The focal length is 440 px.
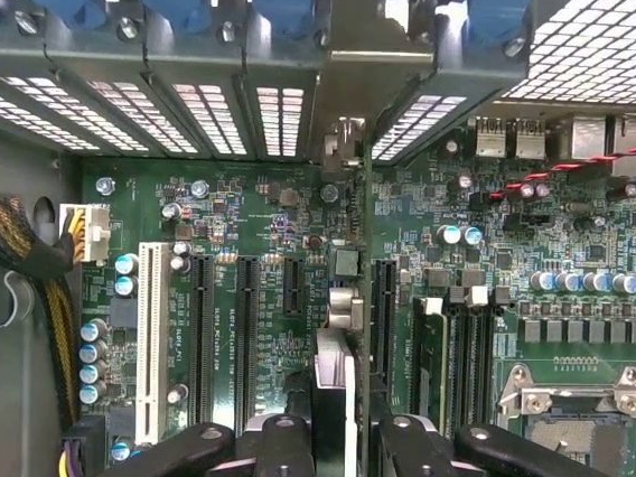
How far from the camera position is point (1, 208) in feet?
0.42

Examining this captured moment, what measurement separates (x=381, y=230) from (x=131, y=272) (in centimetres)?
11.4

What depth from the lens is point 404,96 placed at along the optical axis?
0.367ft

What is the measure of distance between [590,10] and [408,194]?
0.350 ft

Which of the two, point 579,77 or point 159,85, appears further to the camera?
point 579,77

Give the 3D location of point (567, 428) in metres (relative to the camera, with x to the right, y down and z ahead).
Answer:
(0.119, 0.091, 0.208)

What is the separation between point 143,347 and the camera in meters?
0.18

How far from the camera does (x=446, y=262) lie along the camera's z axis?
20.7cm

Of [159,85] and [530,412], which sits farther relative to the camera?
[530,412]

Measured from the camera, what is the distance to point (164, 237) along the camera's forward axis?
0.20m

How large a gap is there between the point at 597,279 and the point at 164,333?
199 millimetres

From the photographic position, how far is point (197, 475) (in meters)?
0.09

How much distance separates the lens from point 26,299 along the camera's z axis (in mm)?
153

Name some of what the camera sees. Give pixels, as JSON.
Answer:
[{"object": "gpu", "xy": [346, 314]}]

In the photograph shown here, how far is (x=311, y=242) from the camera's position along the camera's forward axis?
7.95 inches

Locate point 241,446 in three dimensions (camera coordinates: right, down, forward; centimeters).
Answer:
(-1.8, 5.0, 10.3)

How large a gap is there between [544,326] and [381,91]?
0.15 m

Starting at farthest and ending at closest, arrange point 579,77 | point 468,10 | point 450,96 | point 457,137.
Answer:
point 457,137 → point 579,77 → point 450,96 → point 468,10
